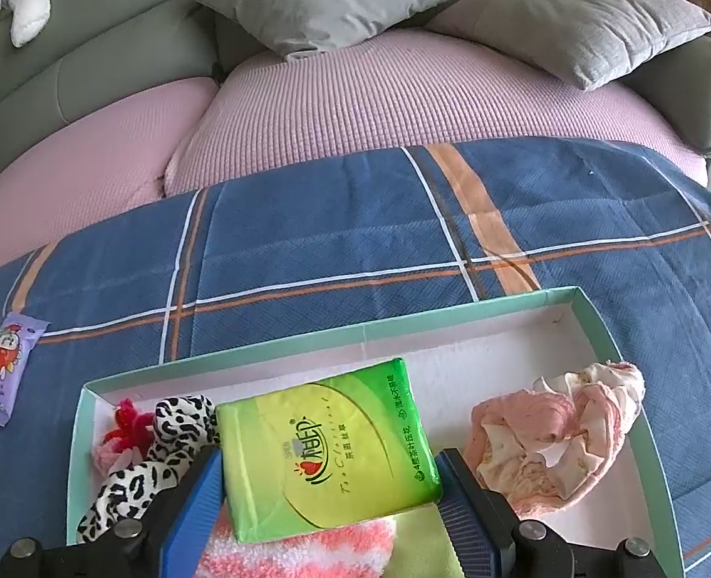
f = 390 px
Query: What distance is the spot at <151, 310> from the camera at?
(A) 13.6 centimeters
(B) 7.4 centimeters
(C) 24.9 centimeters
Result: (C) 24.9 centimeters
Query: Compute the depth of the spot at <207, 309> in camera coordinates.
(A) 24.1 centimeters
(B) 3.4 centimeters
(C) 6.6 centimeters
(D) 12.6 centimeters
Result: (A) 24.1 centimeters
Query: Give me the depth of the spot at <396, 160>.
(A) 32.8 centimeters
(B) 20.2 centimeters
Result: (A) 32.8 centimeters
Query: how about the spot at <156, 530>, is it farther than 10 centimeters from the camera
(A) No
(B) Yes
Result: (A) No
